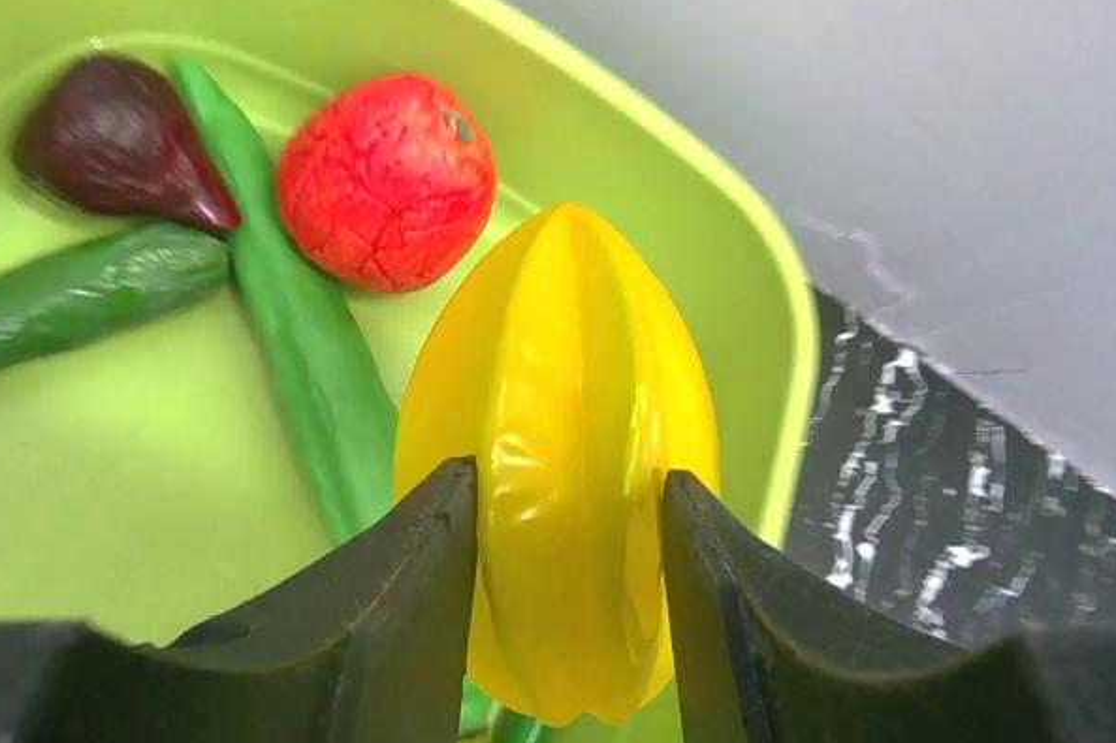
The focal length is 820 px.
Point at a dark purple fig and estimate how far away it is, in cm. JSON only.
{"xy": [119, 138], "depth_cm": 23.2}
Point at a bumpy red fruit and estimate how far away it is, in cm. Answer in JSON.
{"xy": [386, 179], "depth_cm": 24.1}
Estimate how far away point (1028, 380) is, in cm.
38.0
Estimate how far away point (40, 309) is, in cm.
22.9
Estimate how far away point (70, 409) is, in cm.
25.1
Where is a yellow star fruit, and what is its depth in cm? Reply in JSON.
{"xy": [561, 420], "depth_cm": 13.5}
